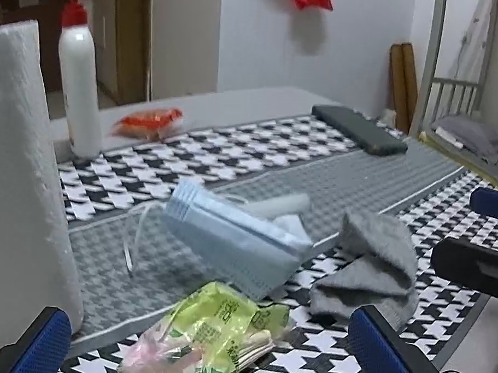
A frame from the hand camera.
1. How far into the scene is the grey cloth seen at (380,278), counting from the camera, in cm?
Its depth is about 18.8 cm.
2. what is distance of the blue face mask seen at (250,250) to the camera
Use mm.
I'd say 191 mm.
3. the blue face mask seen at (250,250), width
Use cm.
4.1 cm or so.
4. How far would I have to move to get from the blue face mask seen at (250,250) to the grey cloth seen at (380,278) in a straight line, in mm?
Close to 86 mm.
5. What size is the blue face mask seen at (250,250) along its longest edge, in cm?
I'd guess 8.5 cm.
